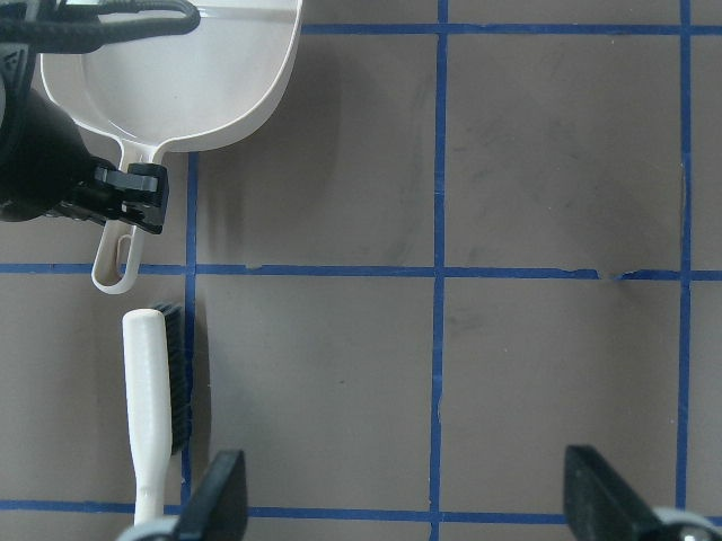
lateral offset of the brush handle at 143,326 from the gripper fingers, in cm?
left by 21 cm
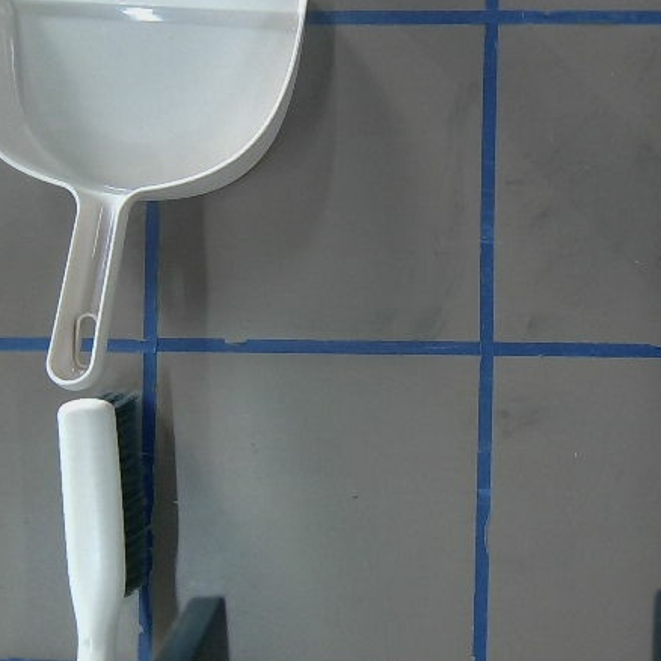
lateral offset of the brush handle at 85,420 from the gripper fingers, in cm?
left by 21 cm
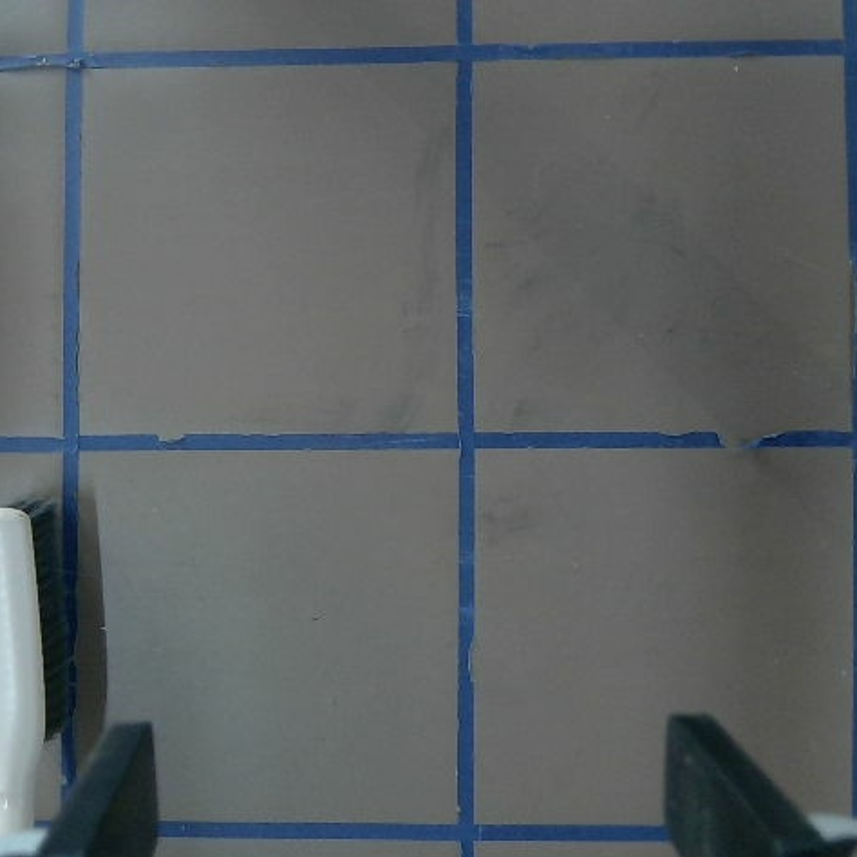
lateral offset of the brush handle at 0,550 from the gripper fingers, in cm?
left by 20 cm
